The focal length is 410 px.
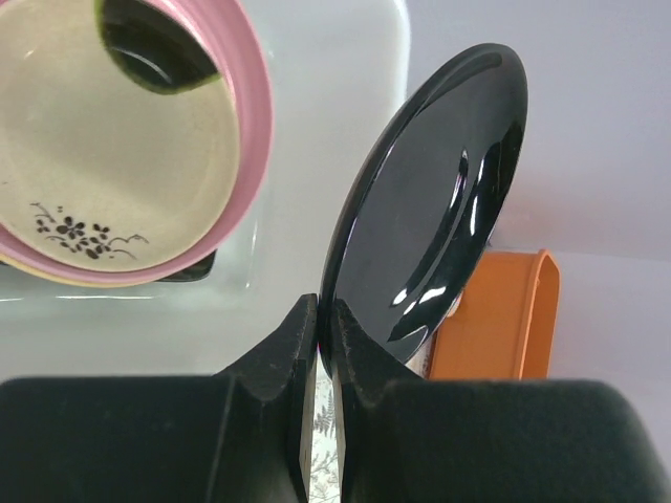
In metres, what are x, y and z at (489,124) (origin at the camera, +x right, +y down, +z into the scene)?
(0.073, -0.059, 0.184)

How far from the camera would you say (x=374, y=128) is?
33.5cm

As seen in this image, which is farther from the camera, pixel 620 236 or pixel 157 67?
pixel 620 236

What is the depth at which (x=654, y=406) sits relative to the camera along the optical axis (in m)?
0.759

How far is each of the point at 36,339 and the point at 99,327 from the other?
38mm

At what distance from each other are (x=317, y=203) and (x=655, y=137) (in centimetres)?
42.9

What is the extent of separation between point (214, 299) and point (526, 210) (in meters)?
0.649

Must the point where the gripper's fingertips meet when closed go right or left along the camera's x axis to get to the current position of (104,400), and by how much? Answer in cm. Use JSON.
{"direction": "left", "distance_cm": 1.7}

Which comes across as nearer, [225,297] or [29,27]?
[29,27]

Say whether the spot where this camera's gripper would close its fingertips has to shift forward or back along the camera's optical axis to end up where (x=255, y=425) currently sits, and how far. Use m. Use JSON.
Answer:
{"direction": "back", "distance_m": 0.103}

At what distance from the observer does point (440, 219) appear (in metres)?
0.204

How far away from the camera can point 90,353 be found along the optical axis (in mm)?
283

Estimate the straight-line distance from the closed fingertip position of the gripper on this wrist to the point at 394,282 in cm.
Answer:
5.6

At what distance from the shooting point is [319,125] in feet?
1.178

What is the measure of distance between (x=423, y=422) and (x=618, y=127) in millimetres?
585

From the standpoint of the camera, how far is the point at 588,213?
719mm

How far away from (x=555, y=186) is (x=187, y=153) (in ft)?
2.008

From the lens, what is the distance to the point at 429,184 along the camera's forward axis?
0.597 feet

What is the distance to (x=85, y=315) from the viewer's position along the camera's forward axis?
27.8cm

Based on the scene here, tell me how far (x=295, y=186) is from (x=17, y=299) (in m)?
0.220

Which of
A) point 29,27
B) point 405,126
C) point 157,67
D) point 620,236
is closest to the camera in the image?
point 405,126

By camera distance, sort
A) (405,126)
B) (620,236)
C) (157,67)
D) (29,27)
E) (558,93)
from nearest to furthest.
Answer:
(405,126), (29,27), (157,67), (558,93), (620,236)

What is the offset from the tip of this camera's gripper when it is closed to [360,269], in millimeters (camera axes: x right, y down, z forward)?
(15, -12, 16)

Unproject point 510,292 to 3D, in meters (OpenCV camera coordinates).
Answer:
(0.304, 0.062, 0.681)

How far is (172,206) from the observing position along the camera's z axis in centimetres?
26.1

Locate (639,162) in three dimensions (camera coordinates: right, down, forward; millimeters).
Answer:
(412, -122, 537)

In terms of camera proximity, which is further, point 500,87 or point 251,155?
point 251,155
